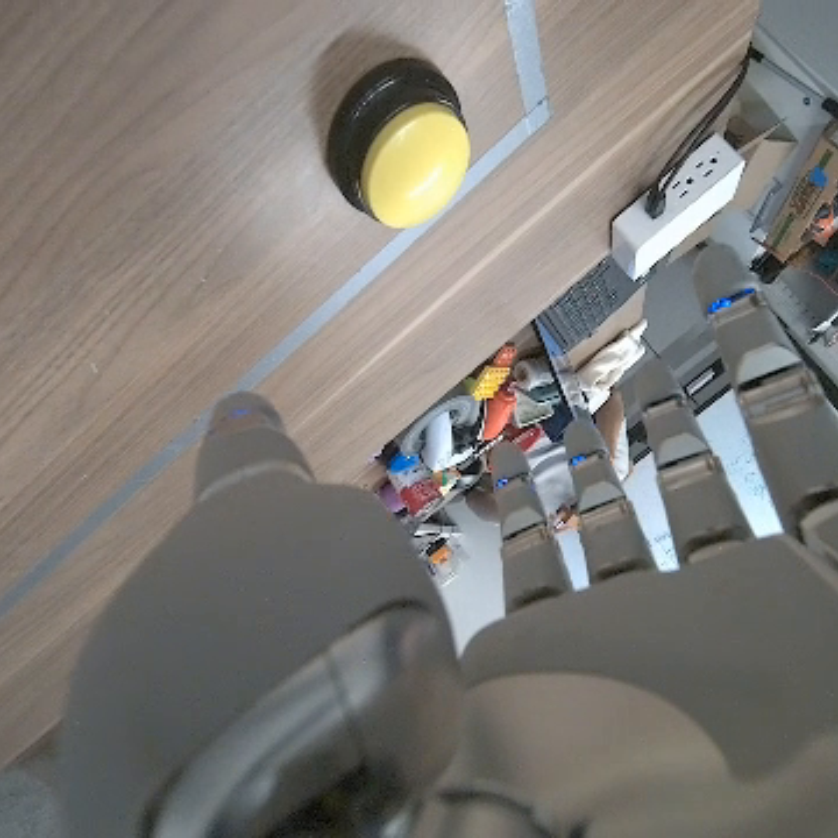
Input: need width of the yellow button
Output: 0.067 meters
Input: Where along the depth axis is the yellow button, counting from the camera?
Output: 0.297 meters
